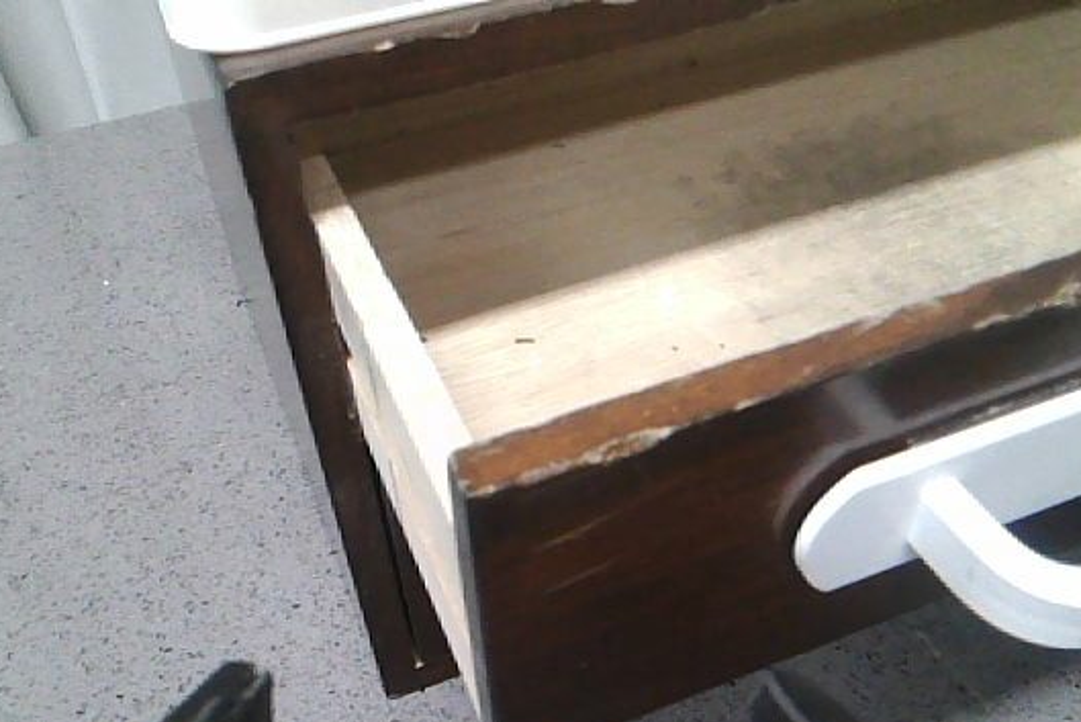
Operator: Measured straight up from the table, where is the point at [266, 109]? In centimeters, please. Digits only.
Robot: 20.2
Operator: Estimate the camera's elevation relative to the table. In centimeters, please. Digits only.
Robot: 28.5
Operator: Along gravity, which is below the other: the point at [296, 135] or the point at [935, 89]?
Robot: point at [935, 89]
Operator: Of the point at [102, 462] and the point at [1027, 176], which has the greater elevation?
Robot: point at [1027, 176]
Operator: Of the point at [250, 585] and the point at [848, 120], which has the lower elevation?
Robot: point at [250, 585]
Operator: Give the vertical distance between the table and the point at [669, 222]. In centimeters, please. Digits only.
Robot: 11.6
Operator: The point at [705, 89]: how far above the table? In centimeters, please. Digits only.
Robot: 12.2
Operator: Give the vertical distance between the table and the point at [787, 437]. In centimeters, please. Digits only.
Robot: 18.0
